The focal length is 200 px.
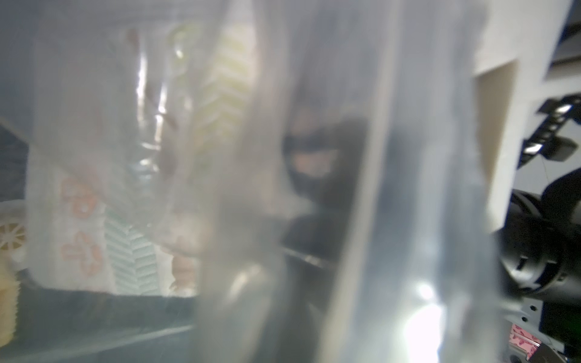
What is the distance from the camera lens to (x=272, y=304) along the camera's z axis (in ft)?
0.611

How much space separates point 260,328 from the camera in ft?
0.607

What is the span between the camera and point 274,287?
19.8 cm
